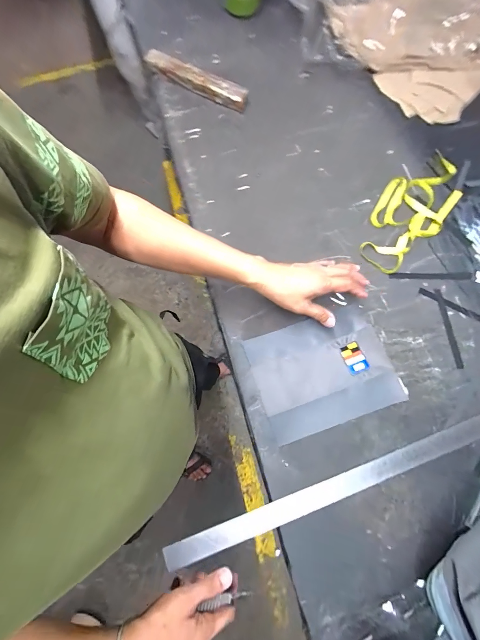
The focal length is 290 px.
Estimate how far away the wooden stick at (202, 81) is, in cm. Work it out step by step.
Edges: (144, 58), (247, 102)
Physical size ≈ 26.2 cm
Apparent size = sqrt((247 - 144)^2 + (102 - 58)^2) = 112 px
Depth = focal length * physical size / apparent size = 290 * 26.2 / 112 = 67.8 cm
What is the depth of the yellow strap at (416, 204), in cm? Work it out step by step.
Edges: (447, 159), (373, 266)
Physical size ≈ 25.5 cm
Apparent size = sqrt((447 - 373)^2 + (266 - 159)^2) = 130 px
Depth = focal length * physical size / apparent size = 290 * 25.5 / 130 = 56.9 cm
